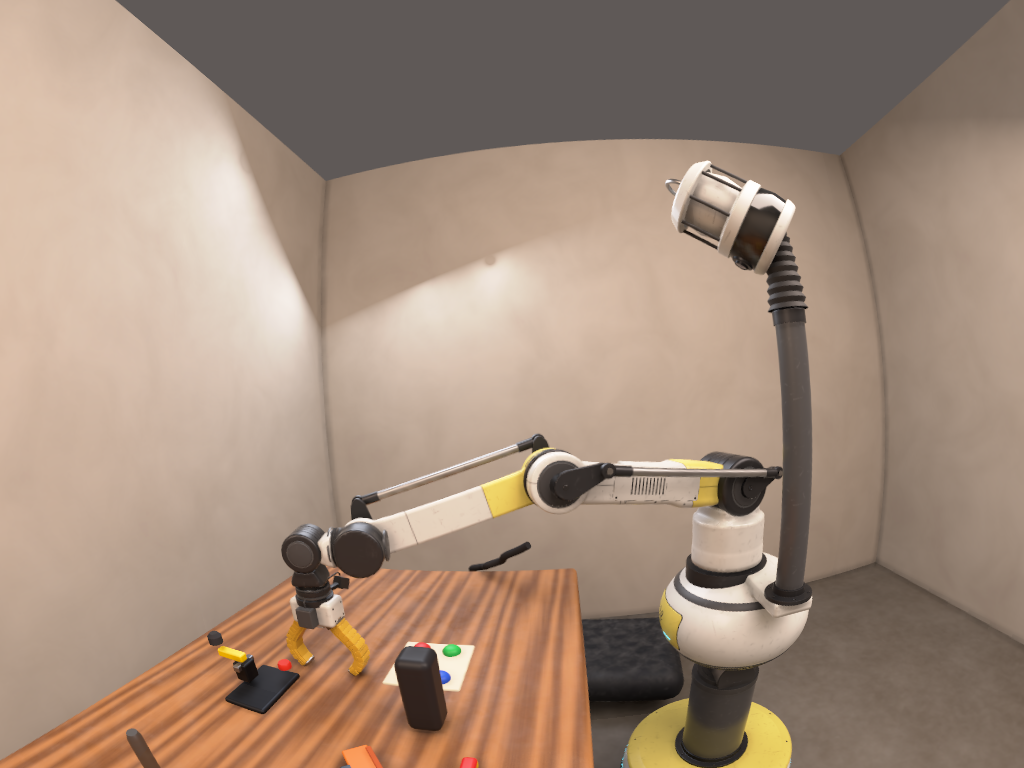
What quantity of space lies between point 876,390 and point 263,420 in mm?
3180

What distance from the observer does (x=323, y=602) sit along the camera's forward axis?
615mm

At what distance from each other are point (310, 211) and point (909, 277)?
3.265 m

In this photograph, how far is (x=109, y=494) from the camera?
81.4 centimetres

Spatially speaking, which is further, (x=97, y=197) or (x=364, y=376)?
(x=364, y=376)

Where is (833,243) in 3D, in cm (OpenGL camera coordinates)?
(184.7, 80.7, -191.2)

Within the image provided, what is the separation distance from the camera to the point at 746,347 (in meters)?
1.968

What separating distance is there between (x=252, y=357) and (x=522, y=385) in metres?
1.247

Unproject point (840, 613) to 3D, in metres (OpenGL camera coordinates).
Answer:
(1.628, -1.137, -1.489)

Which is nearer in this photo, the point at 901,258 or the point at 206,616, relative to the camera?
the point at 206,616

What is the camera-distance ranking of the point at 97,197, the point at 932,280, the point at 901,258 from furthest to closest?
1. the point at 901,258
2. the point at 932,280
3. the point at 97,197

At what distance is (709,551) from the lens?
2.415 feet

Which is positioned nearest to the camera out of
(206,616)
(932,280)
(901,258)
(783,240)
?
(783,240)

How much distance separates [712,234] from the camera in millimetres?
621

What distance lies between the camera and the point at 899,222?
1.535 m

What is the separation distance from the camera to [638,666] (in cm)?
126.6

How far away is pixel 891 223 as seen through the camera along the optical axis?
5.259ft

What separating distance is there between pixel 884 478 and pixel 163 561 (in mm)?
3426

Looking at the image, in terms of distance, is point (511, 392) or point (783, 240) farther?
point (511, 392)

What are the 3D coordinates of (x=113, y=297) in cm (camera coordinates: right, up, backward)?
(-117.1, 25.4, -86.9)

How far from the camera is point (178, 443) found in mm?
1133

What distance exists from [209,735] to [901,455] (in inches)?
116.33

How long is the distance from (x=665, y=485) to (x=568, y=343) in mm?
1396
